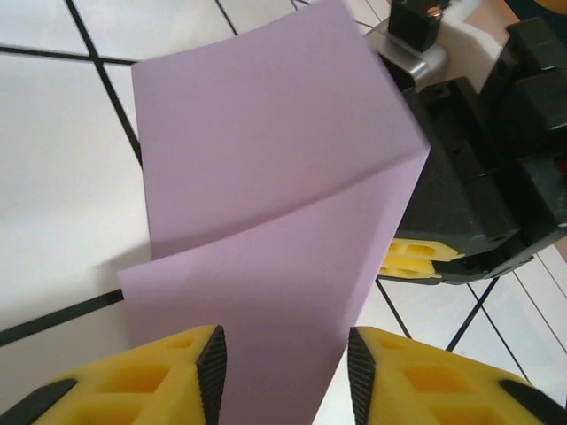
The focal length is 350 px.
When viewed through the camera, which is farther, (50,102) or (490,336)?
(490,336)

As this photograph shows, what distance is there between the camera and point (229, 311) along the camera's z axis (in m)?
0.117

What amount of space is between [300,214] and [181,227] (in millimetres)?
49

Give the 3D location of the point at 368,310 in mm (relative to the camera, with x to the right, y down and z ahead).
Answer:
(44, 49, 179)

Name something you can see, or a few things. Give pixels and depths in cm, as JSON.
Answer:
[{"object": "tiled tabletop", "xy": [53, 177], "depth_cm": 11.6}]

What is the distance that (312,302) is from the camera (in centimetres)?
11.2

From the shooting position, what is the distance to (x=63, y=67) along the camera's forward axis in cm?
13.8

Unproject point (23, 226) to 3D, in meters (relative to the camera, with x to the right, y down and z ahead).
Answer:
(-0.077, 0.003, 0.104)

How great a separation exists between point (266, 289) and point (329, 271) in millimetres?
22

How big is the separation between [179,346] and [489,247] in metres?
0.098

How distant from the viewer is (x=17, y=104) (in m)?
0.120

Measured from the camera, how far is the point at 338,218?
112mm

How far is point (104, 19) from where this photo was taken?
0.163 metres

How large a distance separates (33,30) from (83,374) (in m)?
0.139

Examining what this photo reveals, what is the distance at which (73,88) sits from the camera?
0.136 meters

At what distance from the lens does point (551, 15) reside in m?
0.481

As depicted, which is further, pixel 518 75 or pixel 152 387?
pixel 518 75

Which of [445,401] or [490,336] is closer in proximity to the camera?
[445,401]
